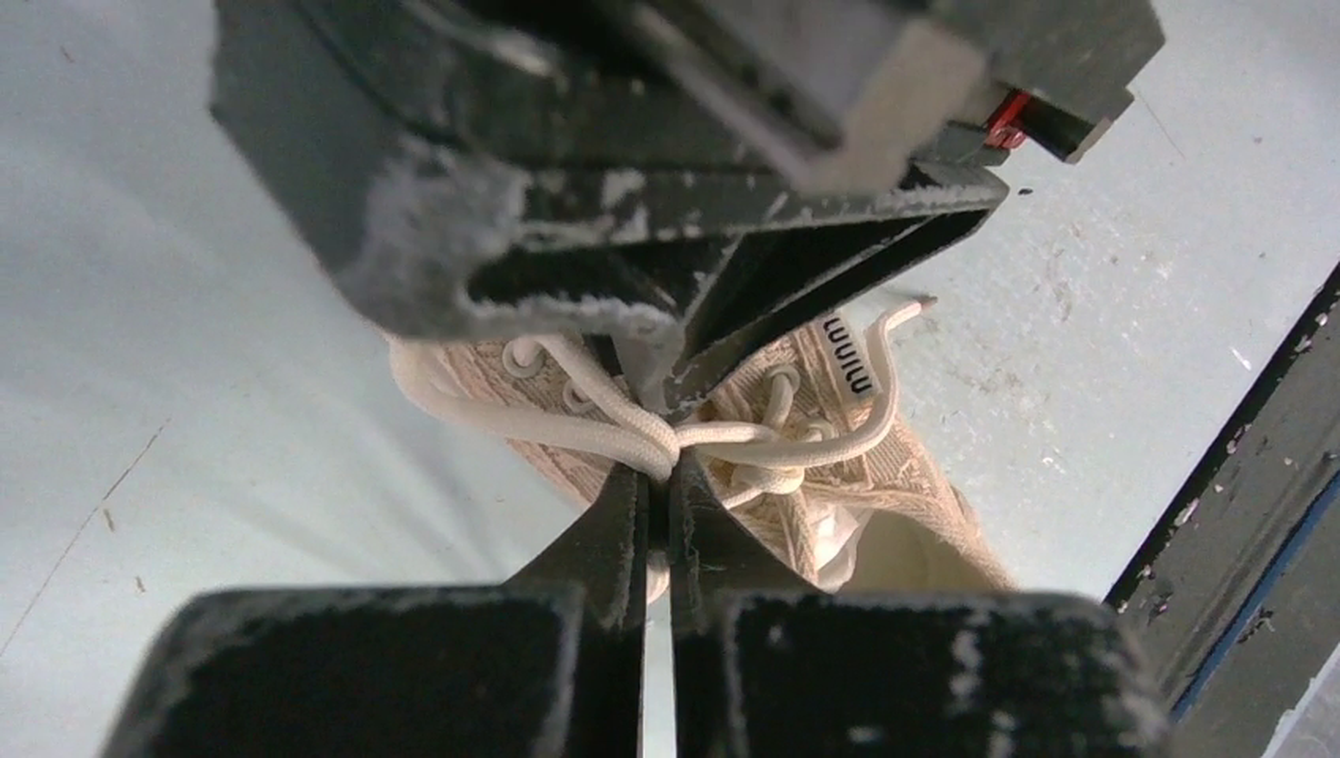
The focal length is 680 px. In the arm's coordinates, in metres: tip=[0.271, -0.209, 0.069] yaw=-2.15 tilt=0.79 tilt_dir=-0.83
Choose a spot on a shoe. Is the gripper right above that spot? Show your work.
Shoe: pixel (830, 482)
Going straight down, the gripper lands at: (615, 413)
Gap right in the picture ≈ 0.040 m
Gap up in the picture ≈ -0.008 m
Picture right, in the arm's axes = (cos(yaw), sin(yaw)) = (cos(-2.15), sin(-2.15)) = (-0.547, -0.837)
Picture up, in the arm's axes = (-sin(yaw), cos(yaw)) = (0.837, -0.547)
Move = gap right × picture right + gap up × picture up = 0.040 × (-0.547, -0.837) + (-0.008) × (0.837, -0.547) = (-0.029, -0.029) m
Target = tip + move = (0.271, -0.209) + (-0.029, -0.029) = (0.242, -0.238) m
Length of the move = √((-0.029)² + (-0.029)²) = 0.041 m
Lined up (within 0.02 m)? 0.041 ≥ 0.02, so no
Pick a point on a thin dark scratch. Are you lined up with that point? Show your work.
Thin dark scratch: pixel (169, 419)
Going straight down, the gripper lands at: (615, 413)
Gap right in the picture ≈ -0.121 m
Gap up in the picture ≈ 0.004 m
Picture right, in the arm's axes = (cos(yaw), sin(yaw)) = (cos(-2.15), sin(-2.15)) = (-0.547, -0.837)
Picture up, in the arm's axes = (-sin(yaw), cos(yaw)) = (0.837, -0.547)
Move = gap right × picture right + gap up × picture up = -0.121 × (-0.547, -0.837) + 0.004 × (0.837, -0.547) = (0.070, 0.099) m
Target = tip + move = (0.271, -0.209) + (0.070, 0.099) = (0.341, -0.110) m
Length of the move = √(0.070² + 0.099²) = 0.121 m
Lined up (within 0.02 m)? 0.121 ≥ 0.02, so no
